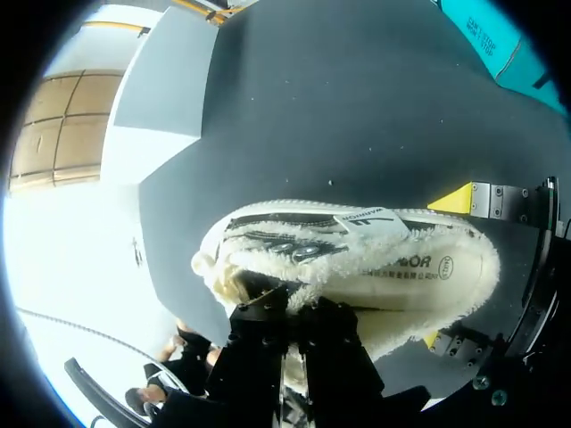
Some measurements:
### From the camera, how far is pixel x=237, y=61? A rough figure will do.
0.20 m

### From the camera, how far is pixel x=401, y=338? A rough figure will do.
0.09 m

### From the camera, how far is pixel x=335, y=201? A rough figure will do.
0.16 m

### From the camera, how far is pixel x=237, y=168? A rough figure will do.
0.21 m

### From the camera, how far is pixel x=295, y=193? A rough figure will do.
0.18 m

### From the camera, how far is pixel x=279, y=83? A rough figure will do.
0.17 m

